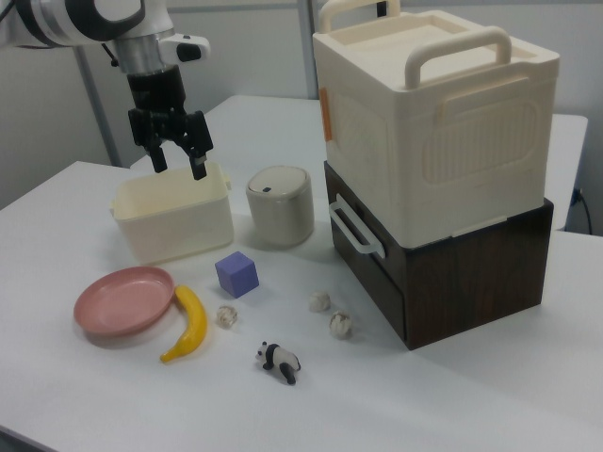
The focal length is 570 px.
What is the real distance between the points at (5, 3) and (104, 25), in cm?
13.4
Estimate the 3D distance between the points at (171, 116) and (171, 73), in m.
0.060
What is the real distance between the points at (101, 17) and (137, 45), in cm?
8.9
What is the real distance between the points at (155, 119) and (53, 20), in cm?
20.8
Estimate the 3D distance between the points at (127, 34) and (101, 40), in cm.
6.2
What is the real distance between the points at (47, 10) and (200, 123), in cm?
23.9
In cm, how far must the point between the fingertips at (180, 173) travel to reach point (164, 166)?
4.4
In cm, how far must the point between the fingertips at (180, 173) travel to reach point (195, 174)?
5.1
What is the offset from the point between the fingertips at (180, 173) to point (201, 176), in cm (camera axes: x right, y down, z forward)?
4.0, 0.8, -3.8
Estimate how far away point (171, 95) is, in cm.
81.9
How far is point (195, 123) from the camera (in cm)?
82.1
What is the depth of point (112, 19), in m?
0.695
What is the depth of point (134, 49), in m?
0.774
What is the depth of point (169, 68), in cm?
81.5
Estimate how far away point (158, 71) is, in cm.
80.4
